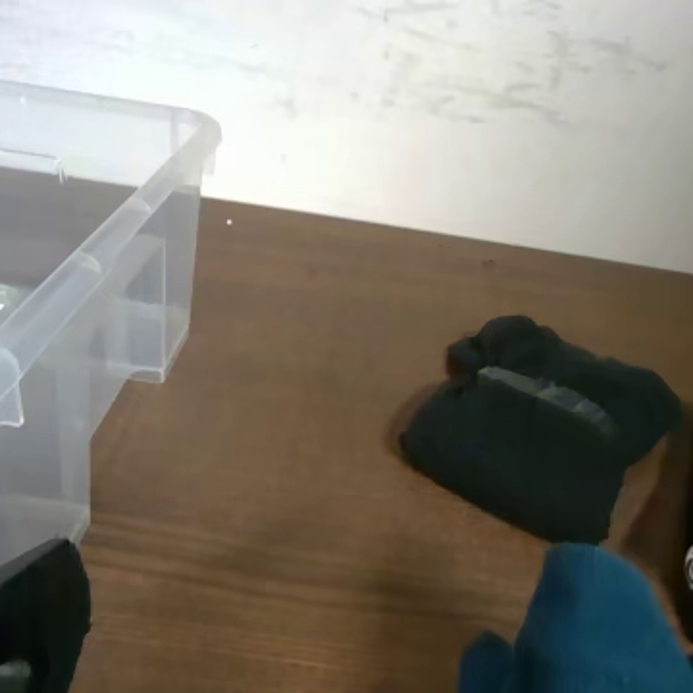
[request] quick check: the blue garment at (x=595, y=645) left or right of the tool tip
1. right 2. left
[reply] 1
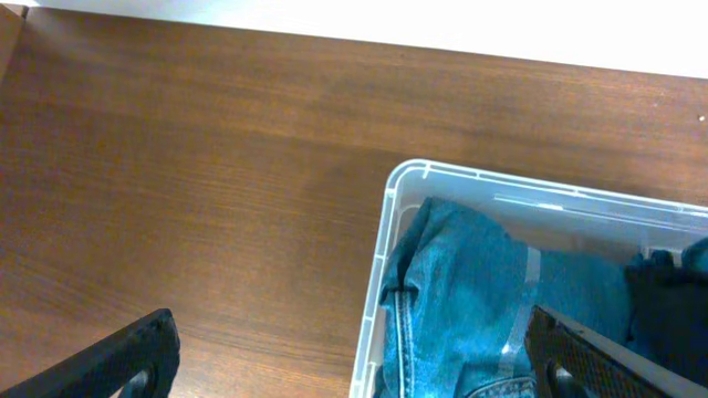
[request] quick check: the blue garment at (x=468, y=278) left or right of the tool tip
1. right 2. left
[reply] 1
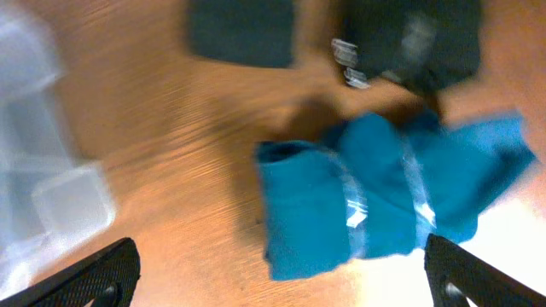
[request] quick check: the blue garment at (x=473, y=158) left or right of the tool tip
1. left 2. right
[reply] 2
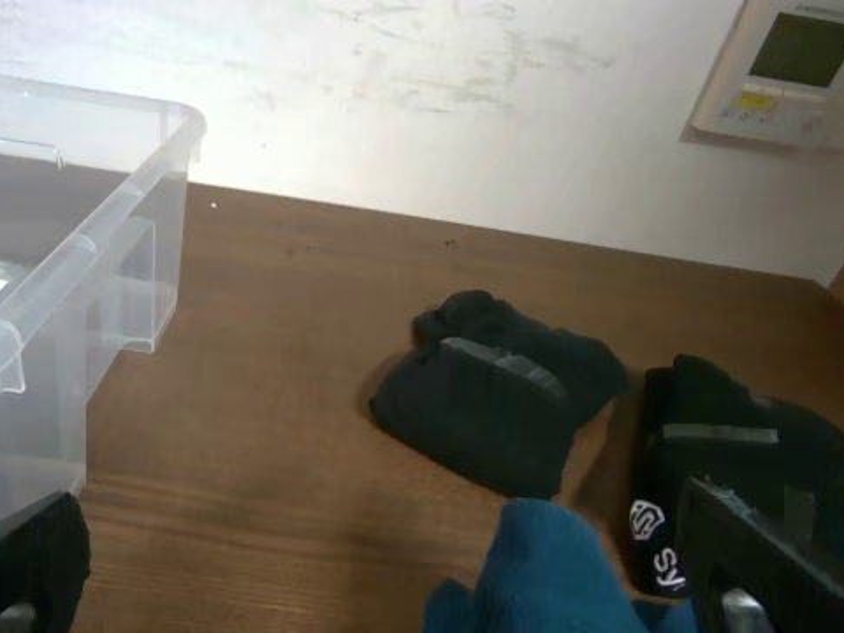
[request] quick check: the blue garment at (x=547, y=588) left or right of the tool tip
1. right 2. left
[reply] 1
